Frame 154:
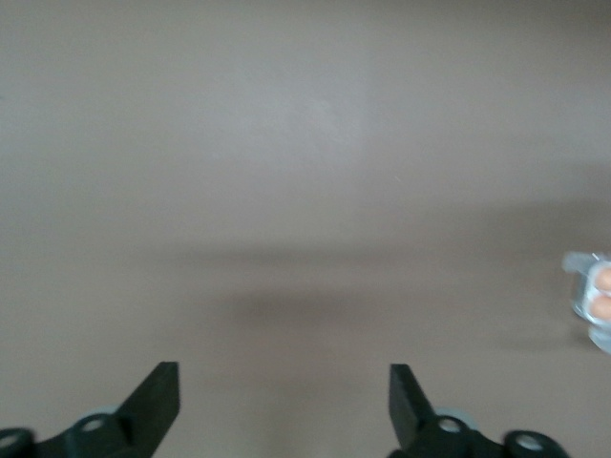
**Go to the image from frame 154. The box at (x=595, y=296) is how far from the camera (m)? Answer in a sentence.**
Seen from the camera, the box at (x=595, y=296) lies at a depth of 0.576 m.

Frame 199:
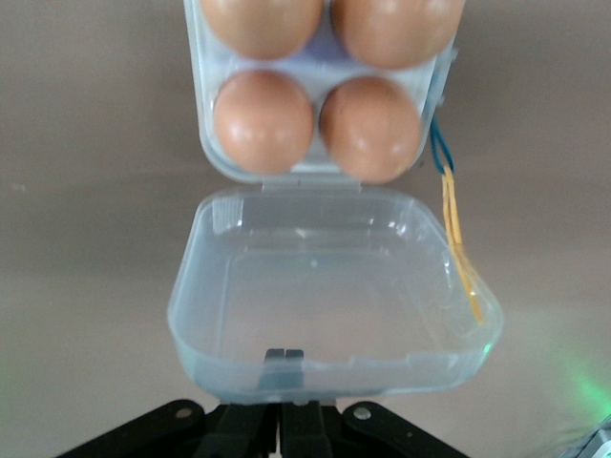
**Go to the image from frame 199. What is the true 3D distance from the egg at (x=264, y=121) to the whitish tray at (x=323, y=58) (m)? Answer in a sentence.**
The vector from the egg at (x=264, y=121) to the whitish tray at (x=323, y=58) has a length of 0.034 m.

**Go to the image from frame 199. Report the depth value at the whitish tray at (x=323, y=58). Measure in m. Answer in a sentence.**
The whitish tray at (x=323, y=58) is at a depth of 0.139 m.

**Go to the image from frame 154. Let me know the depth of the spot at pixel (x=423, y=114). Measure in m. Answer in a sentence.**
The spot at pixel (x=423, y=114) has a depth from the camera of 0.545 m.

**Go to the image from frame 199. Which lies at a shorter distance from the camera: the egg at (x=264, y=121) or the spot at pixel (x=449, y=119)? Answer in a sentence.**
Between the egg at (x=264, y=121) and the spot at pixel (x=449, y=119), the one more in the foreground is the egg at (x=264, y=121).

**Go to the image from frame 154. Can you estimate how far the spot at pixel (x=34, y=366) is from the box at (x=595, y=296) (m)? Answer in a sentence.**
Going straight from the box at (x=595, y=296) to the spot at pixel (x=34, y=366) covers 0.897 m.

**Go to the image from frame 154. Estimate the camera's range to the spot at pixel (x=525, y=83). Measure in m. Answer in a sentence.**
The spot at pixel (x=525, y=83) appears at a camera distance of 0.543 m.

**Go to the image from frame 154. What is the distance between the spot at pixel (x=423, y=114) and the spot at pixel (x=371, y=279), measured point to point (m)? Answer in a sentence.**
The estimated distance from the spot at pixel (x=371, y=279) to the spot at pixel (x=423, y=114) is 0.262 m.

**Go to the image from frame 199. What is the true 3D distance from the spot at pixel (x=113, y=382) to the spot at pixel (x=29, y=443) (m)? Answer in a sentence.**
The segment joining the spot at pixel (x=113, y=382) and the spot at pixel (x=29, y=443) has a length of 0.151 m.

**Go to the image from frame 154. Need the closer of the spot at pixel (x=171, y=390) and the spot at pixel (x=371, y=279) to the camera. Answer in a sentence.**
Of the spot at pixel (x=171, y=390) and the spot at pixel (x=371, y=279), the camera is closer to the spot at pixel (x=171, y=390).

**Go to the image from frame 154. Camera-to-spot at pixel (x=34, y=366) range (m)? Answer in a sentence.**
Measured from the camera, the spot at pixel (x=34, y=366) is 0.588 m away.

